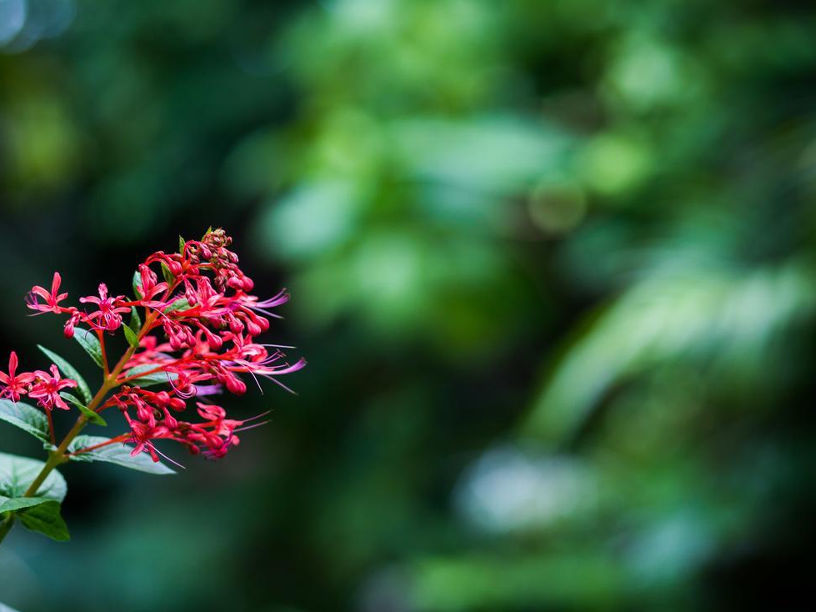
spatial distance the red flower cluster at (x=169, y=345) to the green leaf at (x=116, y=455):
3in
